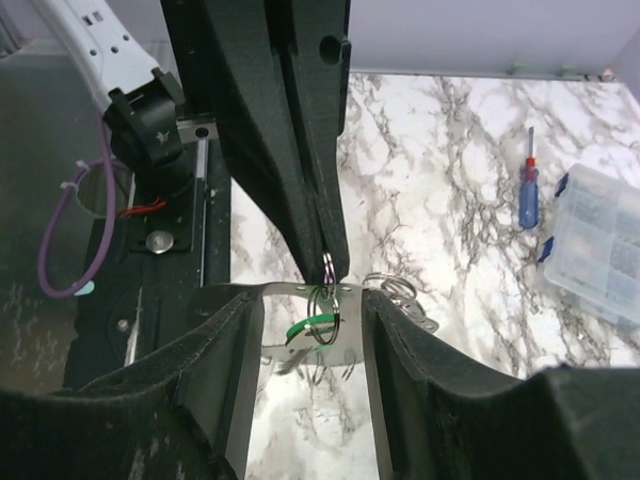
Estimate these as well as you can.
Guess how far the spot at (138, 33) is from the lens. Answer in centimetres. about 67.0 centimeters
quick q: the spot at (528, 18) farther from cam than the spot at (510, 173)? Write 1 for yes and 0 for no. 1
Depth of the spot at (63, 86) from the viewer (centimetres)? about 59.9 centimeters
What's the range from the camera to the spot at (189, 372) (centimetres)? about 7.8 centimeters
What is the depth value of the spot at (29, 294) (centimetres)? about 43.7 centimeters
What's the depth of the spot at (410, 334) in this frame (centimetres)? about 9.8 centimeters
Please determine how far apart the spot at (63, 86) and the spot at (528, 18) are. Answer in centimetres. about 74.2 centimeters
